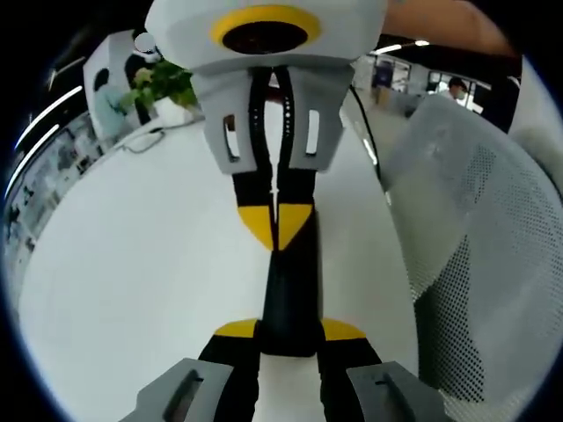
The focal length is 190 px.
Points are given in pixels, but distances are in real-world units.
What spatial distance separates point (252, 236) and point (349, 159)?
8.06 inches

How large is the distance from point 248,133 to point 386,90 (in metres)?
5.098

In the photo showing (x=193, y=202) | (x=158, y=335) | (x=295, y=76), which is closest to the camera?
(x=295, y=76)

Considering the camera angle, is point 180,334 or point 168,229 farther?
point 168,229

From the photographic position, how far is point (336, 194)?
0.219 meters

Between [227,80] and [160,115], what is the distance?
706 mm

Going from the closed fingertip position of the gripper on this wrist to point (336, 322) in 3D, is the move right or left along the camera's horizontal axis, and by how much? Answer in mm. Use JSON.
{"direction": "right", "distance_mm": 28}

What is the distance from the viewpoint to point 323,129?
9.3 cm

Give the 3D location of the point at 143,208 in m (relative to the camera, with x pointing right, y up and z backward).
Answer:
(-0.223, 0.028, -0.217)

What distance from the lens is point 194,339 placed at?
0.369 ft

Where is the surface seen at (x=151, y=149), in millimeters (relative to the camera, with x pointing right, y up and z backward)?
(-405, 228, -394)

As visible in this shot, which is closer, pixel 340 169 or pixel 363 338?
pixel 363 338

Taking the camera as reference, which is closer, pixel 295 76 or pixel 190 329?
pixel 295 76

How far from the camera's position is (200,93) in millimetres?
71

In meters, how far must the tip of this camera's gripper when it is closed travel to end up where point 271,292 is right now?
0.016

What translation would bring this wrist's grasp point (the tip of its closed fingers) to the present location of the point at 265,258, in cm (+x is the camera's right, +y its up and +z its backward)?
(-2.0, 2.3, -4.0)

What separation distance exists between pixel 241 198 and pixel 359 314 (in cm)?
12.1

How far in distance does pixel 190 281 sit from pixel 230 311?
50 mm

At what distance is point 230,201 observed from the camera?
0.216 m

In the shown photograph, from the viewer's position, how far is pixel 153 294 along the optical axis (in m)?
0.135

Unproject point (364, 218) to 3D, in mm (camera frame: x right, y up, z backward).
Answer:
(80, 9, -192)

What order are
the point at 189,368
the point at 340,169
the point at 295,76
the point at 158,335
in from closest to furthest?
the point at 189,368 < the point at 295,76 < the point at 158,335 < the point at 340,169

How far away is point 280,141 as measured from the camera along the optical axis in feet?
1.074

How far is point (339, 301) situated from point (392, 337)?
0.180 feet

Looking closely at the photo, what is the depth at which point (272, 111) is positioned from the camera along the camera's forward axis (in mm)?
506

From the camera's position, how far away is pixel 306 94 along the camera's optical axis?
0.257 feet

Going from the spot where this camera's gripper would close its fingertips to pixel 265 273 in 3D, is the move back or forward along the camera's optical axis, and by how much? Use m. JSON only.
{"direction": "forward", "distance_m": 0.029}
